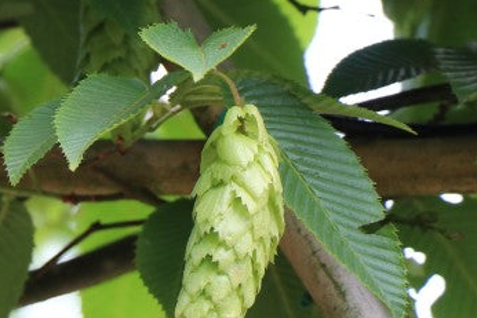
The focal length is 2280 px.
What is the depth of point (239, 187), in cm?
64.4
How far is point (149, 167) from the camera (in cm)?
79.6
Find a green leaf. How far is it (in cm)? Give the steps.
Pixel: (331, 190)
Endpoints: (251, 77), (403, 317)
Size in the image = √((403 - 251)² + (317 - 77)²) = 284 px
Actual size ≈ 8.5 cm
Depth = focal length · actual size / size in the image = 2280 · 8.5 / 284 = 68.2 cm
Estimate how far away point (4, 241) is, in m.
0.85
